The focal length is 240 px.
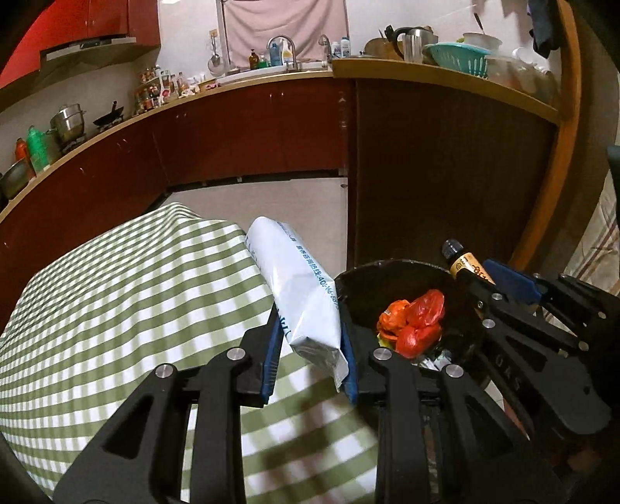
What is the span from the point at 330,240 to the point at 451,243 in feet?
3.307

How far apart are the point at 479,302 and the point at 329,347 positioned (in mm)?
94

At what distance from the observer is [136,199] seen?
4.441ft

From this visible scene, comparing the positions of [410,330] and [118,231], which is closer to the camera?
[410,330]

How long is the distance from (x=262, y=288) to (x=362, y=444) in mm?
148

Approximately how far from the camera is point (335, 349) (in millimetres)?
85

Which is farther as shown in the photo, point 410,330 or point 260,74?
point 260,74

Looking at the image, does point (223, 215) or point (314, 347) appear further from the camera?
point (223, 215)

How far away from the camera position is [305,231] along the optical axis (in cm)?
123.9

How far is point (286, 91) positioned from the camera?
4.066 feet

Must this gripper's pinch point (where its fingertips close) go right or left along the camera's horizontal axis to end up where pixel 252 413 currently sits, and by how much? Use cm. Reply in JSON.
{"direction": "left", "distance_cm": 3.7}

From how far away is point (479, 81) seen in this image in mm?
280

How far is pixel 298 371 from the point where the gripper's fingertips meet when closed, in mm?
50

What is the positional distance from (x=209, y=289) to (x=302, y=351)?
145 millimetres

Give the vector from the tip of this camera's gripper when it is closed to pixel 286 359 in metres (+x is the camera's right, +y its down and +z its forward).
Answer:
(-0.017, 0.041, 0.023)

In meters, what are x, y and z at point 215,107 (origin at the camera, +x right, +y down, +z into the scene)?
(-0.647, -0.967, 1.307)

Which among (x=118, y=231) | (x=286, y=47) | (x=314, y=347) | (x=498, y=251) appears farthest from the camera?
(x=286, y=47)

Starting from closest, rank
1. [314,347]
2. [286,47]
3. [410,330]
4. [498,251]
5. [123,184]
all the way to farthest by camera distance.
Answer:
[314,347], [410,330], [498,251], [123,184], [286,47]

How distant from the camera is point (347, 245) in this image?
0.648m

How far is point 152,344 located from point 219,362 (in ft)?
0.479

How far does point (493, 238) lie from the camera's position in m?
0.545

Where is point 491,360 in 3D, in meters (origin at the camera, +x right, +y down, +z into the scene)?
(0.074, 0.045, 0.069)

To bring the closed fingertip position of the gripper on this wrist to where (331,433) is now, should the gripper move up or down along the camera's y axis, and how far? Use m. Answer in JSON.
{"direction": "down", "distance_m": 0.076}

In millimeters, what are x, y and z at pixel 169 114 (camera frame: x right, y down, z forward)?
(-1036, -1000, 1315)

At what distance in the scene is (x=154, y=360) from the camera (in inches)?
5.88

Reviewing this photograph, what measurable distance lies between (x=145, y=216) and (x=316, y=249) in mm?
831

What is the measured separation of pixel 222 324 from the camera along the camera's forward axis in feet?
0.578
